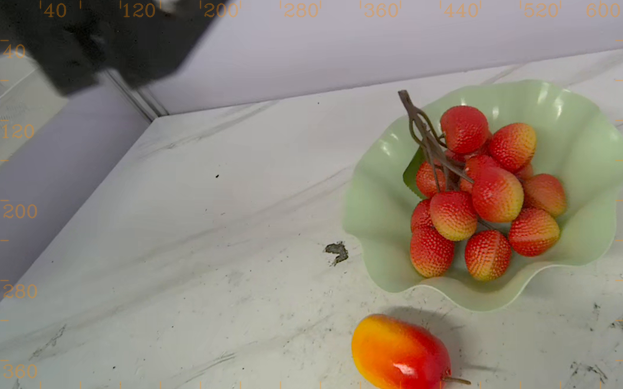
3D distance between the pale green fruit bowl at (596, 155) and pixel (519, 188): 8 centimetres.
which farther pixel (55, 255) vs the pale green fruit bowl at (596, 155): Pixel (55, 255).
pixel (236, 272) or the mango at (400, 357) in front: The mango at (400, 357).
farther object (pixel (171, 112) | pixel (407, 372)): Pixel (171, 112).
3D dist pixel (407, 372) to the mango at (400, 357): 1 centimetre.
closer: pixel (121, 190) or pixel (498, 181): Pixel (498, 181).
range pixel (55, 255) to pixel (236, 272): 36 centimetres.
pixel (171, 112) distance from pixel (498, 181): 77 centimetres.
